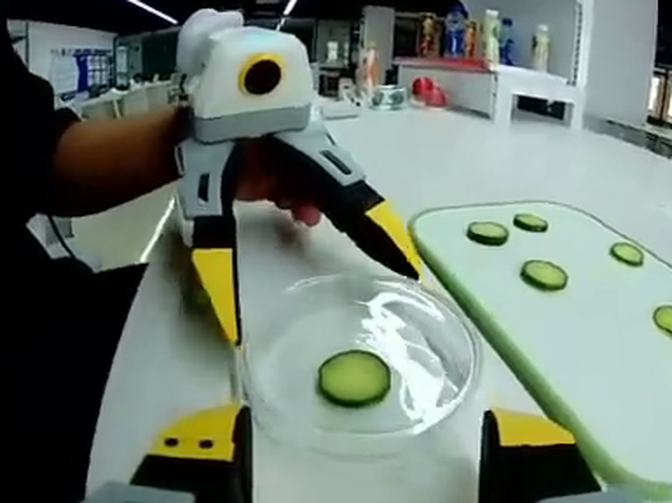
The cutting board at (655, 404) would linger in the frame longest under a pan in which direction, left or right?
a: right
b: left
a
Stitching this image onto the left end of a panorama, would the cutting board at (655, 404) sit nearer the stitch line than the far edge?
a: no
b: yes
b
